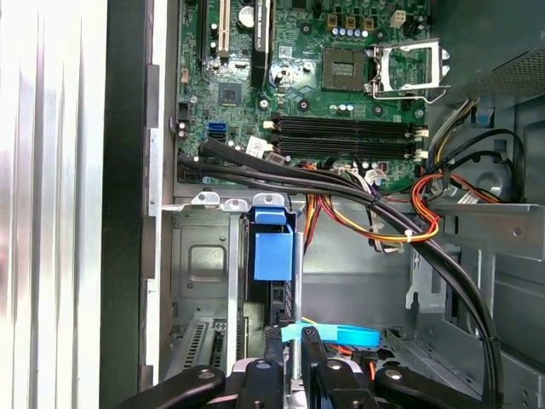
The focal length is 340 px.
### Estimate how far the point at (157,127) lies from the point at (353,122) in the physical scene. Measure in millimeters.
213 mm

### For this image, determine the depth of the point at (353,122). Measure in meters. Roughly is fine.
0.33 m

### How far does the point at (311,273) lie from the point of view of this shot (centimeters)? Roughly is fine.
35 cm

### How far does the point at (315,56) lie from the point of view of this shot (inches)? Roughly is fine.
13 in

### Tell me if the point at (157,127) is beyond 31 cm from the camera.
No

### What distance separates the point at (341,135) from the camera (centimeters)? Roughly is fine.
33 cm

